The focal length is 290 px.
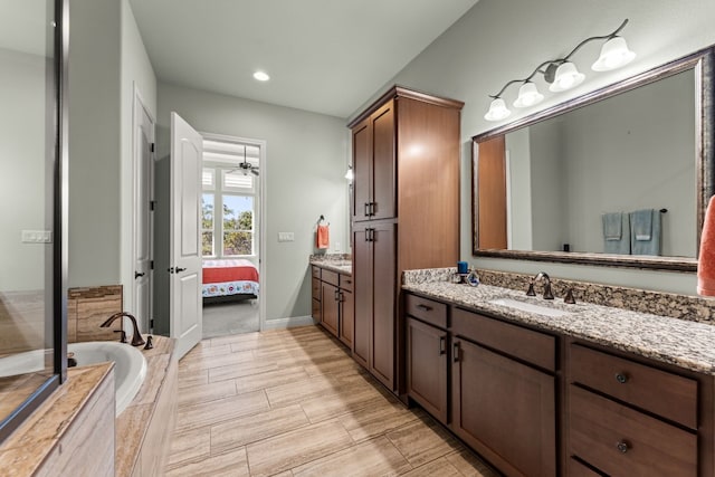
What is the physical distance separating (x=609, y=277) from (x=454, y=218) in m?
1.04

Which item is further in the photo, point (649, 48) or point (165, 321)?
point (165, 321)

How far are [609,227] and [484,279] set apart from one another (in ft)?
2.68

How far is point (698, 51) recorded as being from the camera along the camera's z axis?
1220 mm

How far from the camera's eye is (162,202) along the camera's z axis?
3.19m

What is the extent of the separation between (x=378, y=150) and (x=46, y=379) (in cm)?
212

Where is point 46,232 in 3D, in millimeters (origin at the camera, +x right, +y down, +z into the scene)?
(-611, -11, 577)

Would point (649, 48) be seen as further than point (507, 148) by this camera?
No

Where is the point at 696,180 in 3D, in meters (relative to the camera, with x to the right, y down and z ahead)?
(1.42, -0.24, 1.23)

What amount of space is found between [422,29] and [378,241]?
185cm

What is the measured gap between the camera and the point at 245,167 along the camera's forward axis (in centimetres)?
570

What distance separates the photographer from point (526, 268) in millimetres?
1896

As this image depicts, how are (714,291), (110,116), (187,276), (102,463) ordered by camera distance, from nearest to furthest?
(102,463) < (714,291) < (110,116) < (187,276)

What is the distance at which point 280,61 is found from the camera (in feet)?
9.59

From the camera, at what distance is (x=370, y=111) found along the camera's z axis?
236cm

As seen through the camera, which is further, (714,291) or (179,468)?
(179,468)

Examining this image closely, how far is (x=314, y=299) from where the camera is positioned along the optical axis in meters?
3.91

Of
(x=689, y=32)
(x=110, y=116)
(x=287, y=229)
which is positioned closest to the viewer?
(x=689, y=32)

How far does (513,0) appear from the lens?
1.94 meters

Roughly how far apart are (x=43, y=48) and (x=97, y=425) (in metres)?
0.76

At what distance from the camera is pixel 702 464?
81cm

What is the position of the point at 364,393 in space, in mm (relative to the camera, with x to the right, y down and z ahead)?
(56, 1188, 2246)

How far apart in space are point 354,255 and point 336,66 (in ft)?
6.41
